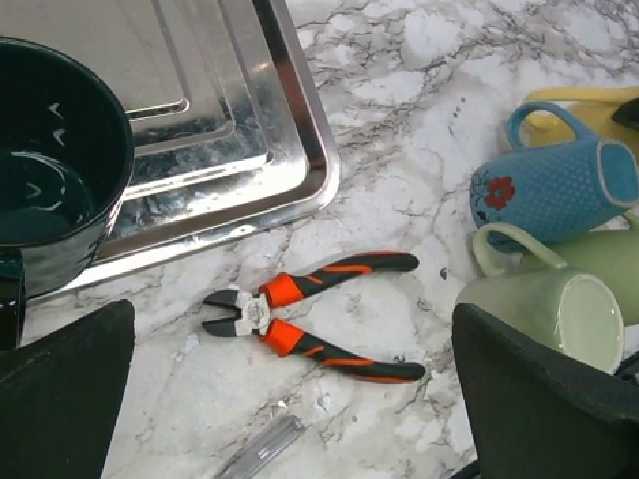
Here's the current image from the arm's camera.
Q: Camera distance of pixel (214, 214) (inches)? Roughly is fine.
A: 13
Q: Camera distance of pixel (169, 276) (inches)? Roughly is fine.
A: 12
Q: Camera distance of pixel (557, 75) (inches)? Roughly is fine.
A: 21
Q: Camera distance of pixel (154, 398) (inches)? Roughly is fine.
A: 11
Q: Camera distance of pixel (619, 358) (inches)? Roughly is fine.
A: 14
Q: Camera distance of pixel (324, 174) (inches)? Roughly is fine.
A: 14
